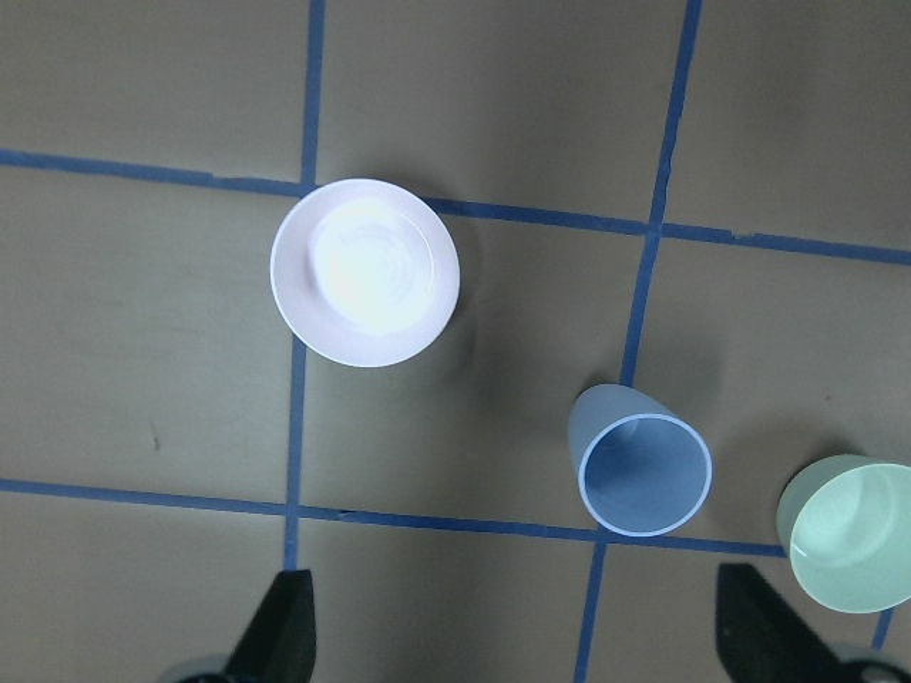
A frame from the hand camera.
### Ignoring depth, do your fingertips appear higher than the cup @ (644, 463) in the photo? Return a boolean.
False

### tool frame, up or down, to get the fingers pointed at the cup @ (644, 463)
Down

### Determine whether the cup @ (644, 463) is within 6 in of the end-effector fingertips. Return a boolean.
False

